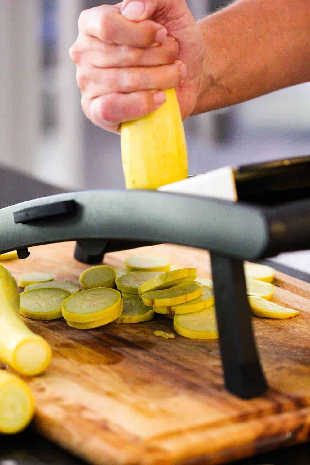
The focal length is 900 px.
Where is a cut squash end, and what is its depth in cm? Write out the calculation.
Pixel: (32, 356)
Endpoints: (17, 371), (46, 341)
Apparent size = √((46 - 17)² + (371 - 341)²) = 42 px
Actual size ≈ 2.7 cm
Depth = focal length × actual size / apparent size = 900 × 2.7 / 42 = 57.9 cm
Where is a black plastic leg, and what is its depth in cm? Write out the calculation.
Pixel: (235, 329)
Endpoints: (221, 256), (248, 397)
Apparent size = √((248 - 221)² + (397 - 256)²) = 144 px
Actual size ≈ 9.0 cm
Depth = focal length × actual size / apparent size = 900 × 9.0 / 144 = 56.2 cm
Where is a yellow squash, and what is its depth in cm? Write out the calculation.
Pixel: (154, 147)
Endpoints: (142, 188), (173, 89)
Apparent size = √((173 - 142)² + (188 - 89)²) = 104 px
Actual size ≈ 7.7 cm
Depth = focal length × actual size / apparent size = 900 × 7.7 / 104 = 66.6 cm
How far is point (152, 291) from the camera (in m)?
0.72
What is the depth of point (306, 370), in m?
0.61
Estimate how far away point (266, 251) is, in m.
0.53
